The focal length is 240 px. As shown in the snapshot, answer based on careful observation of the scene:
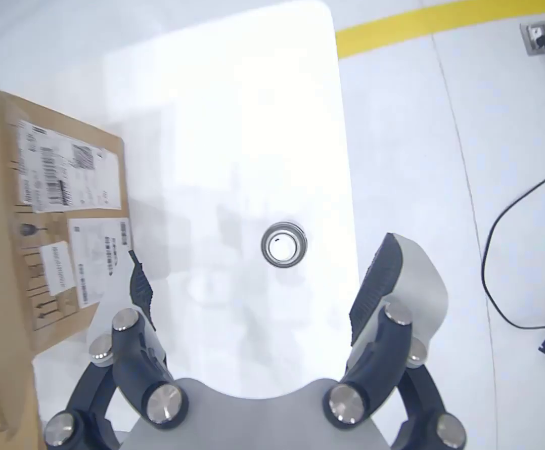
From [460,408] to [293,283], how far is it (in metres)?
0.965

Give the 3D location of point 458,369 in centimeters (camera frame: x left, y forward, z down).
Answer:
(-63.0, 80.2, 49.2)

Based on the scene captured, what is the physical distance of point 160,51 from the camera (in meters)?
0.325

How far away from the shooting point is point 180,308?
1.153 feet

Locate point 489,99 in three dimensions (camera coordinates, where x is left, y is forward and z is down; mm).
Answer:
(-694, 735, -398)

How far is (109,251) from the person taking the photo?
0.308m

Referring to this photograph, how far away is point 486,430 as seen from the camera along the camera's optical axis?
2.620 ft

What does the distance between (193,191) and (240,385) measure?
0.281m

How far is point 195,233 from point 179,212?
0.039 meters

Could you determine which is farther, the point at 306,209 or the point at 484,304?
the point at 484,304

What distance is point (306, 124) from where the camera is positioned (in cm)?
31.0

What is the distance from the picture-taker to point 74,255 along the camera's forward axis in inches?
10.15

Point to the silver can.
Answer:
(284, 244)

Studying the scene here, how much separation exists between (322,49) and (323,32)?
22mm

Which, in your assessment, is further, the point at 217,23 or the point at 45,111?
the point at 217,23

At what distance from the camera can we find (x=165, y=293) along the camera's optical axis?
13.87 inches

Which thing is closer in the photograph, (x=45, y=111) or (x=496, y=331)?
(x=45, y=111)

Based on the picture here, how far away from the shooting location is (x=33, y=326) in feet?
0.678
